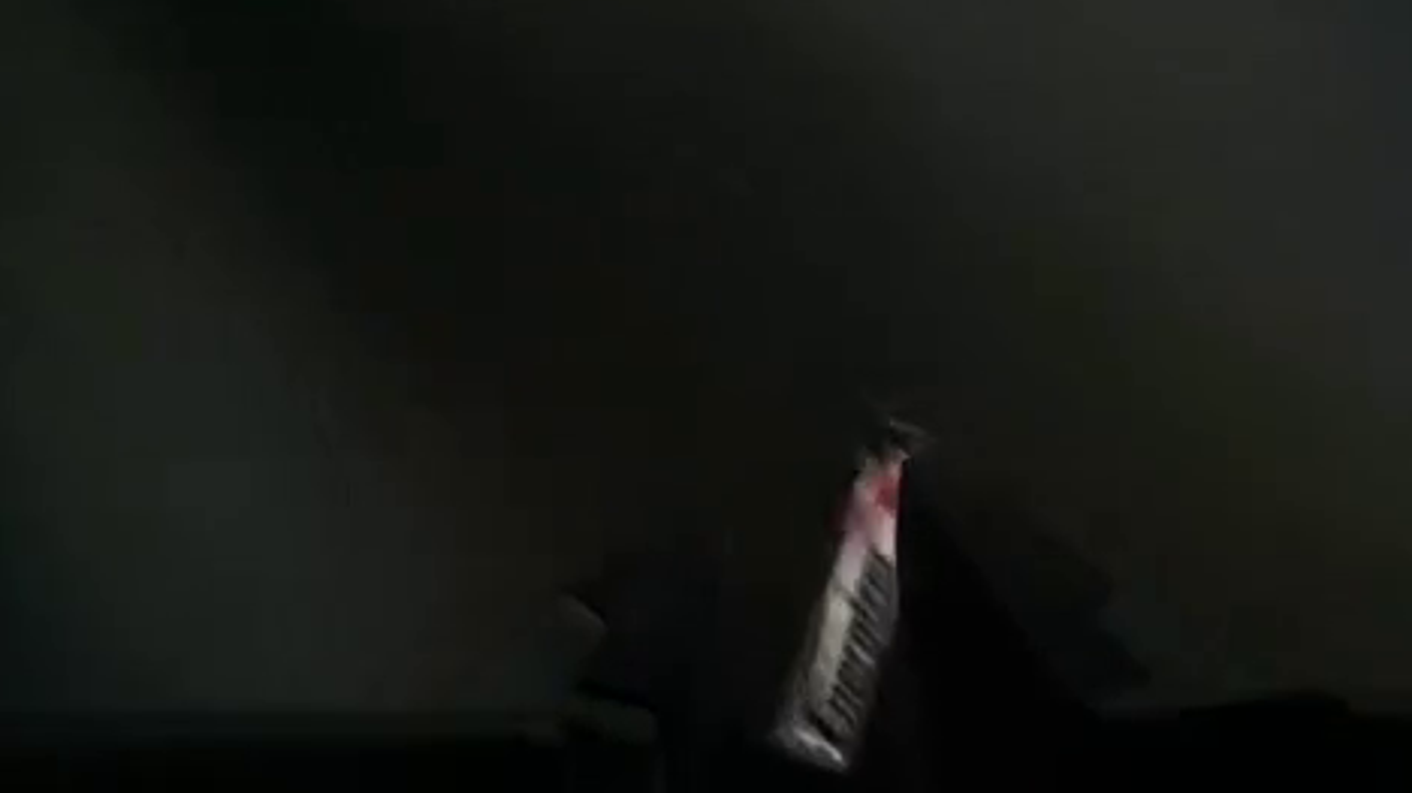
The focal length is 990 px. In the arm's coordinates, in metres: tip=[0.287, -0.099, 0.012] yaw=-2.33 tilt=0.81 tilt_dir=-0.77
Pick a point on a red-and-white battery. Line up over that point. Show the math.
Red-and-white battery: pixel (846, 613)
Where the gripper would land: (782, 546)
Error right in the picture ≈ 0.008 m
Error up in the picture ≈ -0.009 m
Picture right, in the arm's axes = (cos(yaw), sin(yaw)) = (cos(-2.33), sin(-2.33)) = (-0.688, -0.725)
Picture up, in the arm's axes = (-sin(yaw), cos(yaw)) = (0.725, -0.688)
Move = error right × picture right + error up × picture up = 0.008 × (-0.688, -0.725) + (-0.009) × (0.725, -0.688) = (-0.012, 0.000) m
New position = tip + move = (0.287, -0.099) + (-0.012, 0.000) = (0.275, -0.099) m
Length of the move = √((-0.012)² + 0.000²) = 0.012 m
Lined up before moving (within 0.02 m)? 0.012 < 0.02, so yes
